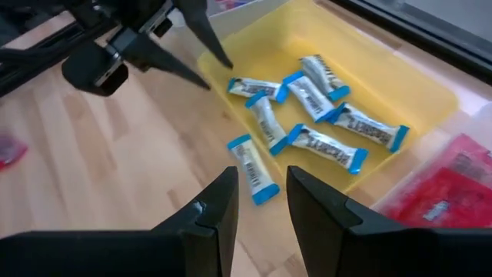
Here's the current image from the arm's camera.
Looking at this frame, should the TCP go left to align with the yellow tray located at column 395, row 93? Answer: No
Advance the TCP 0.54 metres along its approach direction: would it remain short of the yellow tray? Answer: No
